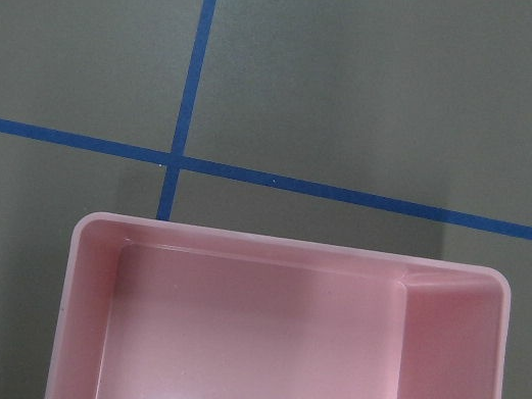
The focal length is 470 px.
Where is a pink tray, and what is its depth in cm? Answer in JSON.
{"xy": [215, 350], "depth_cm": 34.7}
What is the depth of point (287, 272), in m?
0.356
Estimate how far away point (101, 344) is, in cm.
34.2
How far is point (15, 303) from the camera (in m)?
0.353
